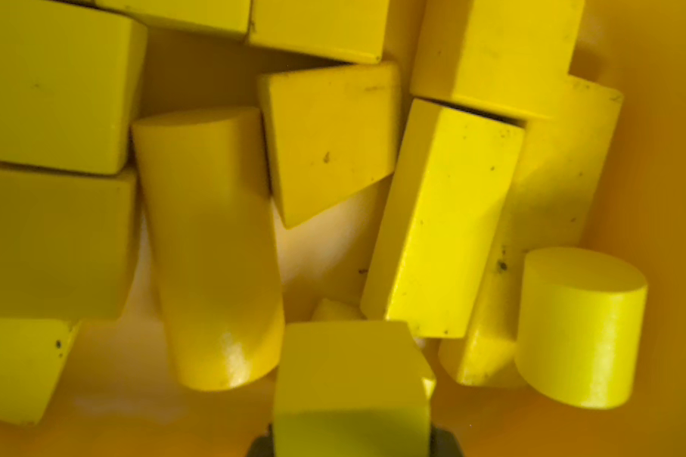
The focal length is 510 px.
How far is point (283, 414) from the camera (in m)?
0.078
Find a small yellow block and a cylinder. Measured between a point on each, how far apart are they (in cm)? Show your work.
Small yellow block: pixel (498, 29), depth ~ 11.9 cm
Cylinder: pixel (584, 291), depth ~ 12.3 cm
Offset in the image plane ~ 6.2 cm
Depth offset = 12.3 - 11.9 = 0.4 cm
Straight-line distance = sqrt(offset in the image plane**2 + depth offset**2) = sqrt(6.2**2 + 0.4**2) = 6.2 cm
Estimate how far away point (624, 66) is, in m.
0.145
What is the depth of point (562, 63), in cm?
12.5
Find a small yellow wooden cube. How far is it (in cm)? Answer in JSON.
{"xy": [49, 80], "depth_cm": 9.8}
